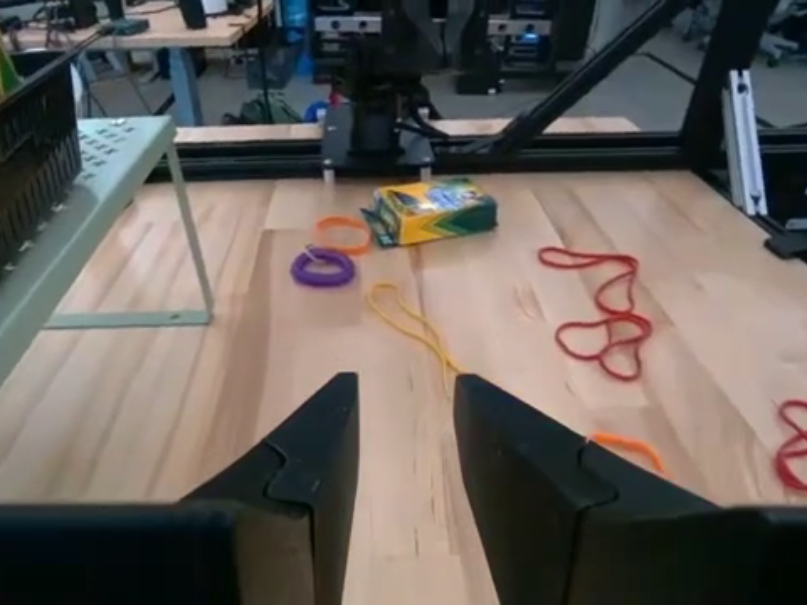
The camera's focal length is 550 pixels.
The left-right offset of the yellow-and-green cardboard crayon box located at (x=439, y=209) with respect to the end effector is 62 millimetres to the right.
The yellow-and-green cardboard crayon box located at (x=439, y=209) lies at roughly 501 millimetres from the camera.
